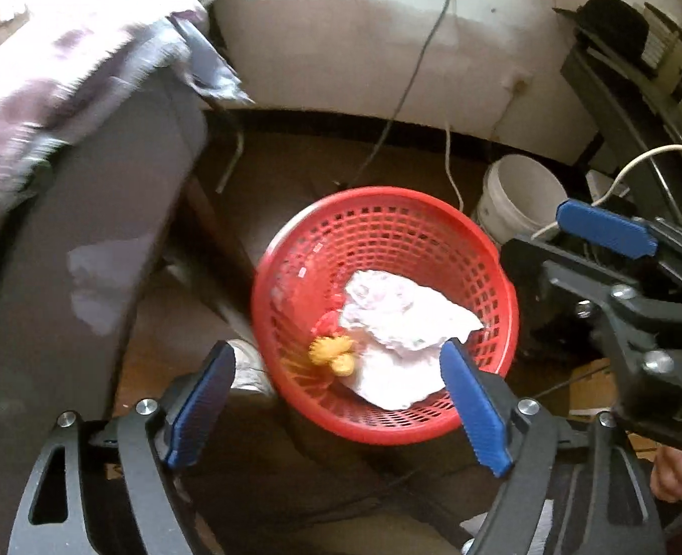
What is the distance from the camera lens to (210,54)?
0.506 feet

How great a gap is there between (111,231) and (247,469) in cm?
22.8

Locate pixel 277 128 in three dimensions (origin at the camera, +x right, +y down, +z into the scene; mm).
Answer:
(-235, -552, 1037)

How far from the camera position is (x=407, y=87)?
2.672ft

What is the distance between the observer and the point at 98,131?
7.5cm

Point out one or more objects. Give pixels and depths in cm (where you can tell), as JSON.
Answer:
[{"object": "red mesh basket", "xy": [387, 193]}, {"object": "white bucket", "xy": [523, 196], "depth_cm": 80.3}, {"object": "small yellow scrap", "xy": [331, 354], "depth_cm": 32.8}]

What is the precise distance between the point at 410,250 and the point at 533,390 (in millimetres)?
699

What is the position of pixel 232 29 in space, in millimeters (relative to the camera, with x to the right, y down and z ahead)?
(-325, -734, 659)

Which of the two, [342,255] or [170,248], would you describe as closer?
[170,248]

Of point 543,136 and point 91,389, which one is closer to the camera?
point 91,389

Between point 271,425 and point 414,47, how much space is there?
0.936 meters

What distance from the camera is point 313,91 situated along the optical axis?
2.884ft

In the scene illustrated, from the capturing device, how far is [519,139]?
0.905m

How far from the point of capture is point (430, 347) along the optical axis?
0.909 feet

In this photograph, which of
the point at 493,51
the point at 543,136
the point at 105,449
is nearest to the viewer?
the point at 105,449

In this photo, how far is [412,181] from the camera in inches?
38.86

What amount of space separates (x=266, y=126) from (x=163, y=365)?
0.888 m

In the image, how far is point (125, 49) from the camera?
0.064 metres
